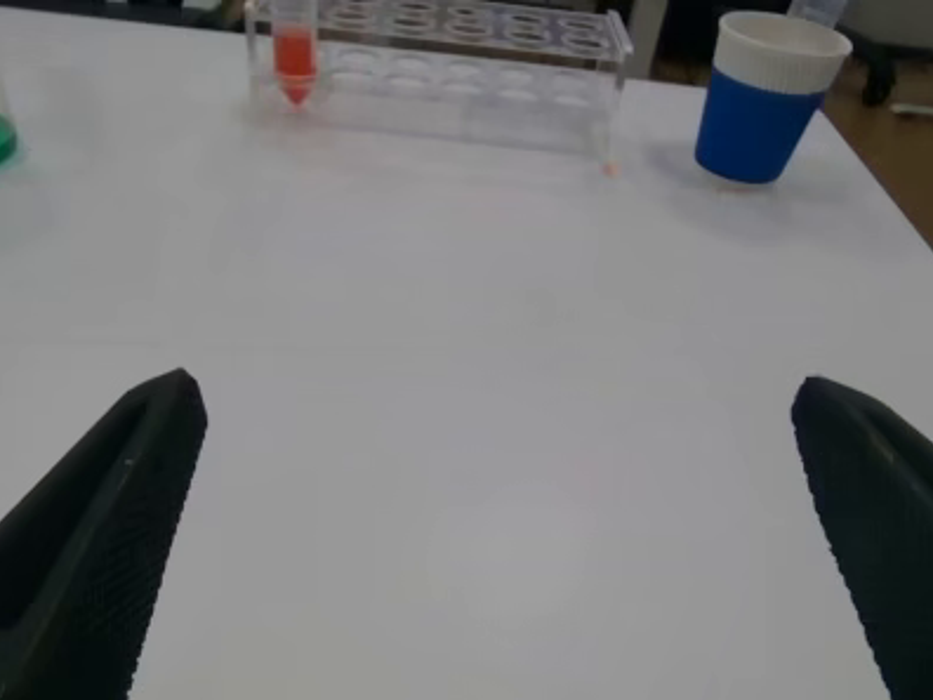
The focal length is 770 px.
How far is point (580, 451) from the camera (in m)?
0.31
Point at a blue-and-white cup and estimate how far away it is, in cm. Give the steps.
Position in the image: (781, 55)
Opposite edges: (709, 88), (816, 109)
Size in pixels = √((816 − 709)² + (109 − 88)²) = 109 px
Actual size ≈ 6.4 cm
Depth = focal length × actual size ÷ size in pixels = 770 × 6.4 ÷ 109 = 45.2 cm
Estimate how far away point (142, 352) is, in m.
0.33
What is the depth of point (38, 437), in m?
0.29
